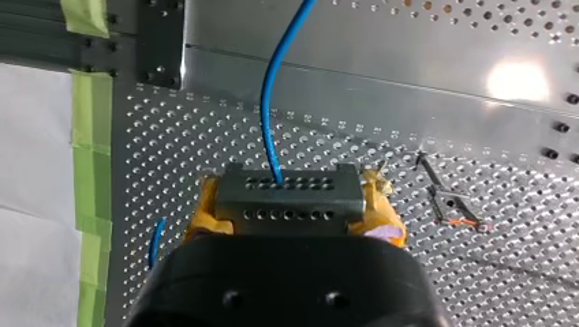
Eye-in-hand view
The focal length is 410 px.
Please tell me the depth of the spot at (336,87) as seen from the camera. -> 47.5 centimetres
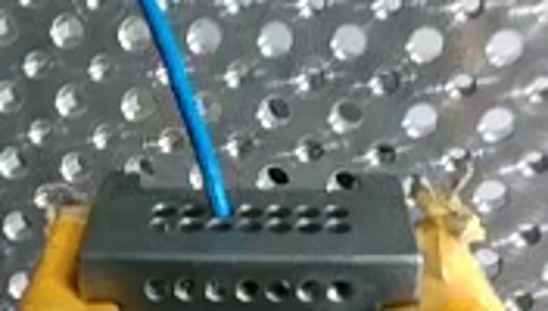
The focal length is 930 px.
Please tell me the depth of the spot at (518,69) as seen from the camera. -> 24.6 centimetres
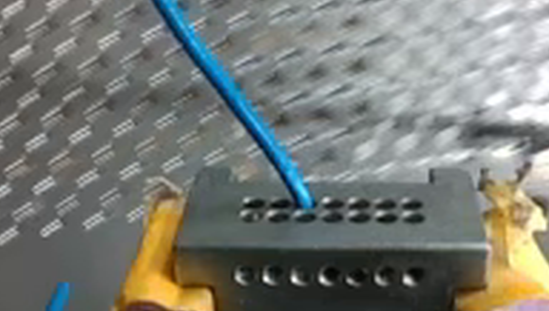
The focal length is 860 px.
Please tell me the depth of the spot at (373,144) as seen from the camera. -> 43.1 centimetres
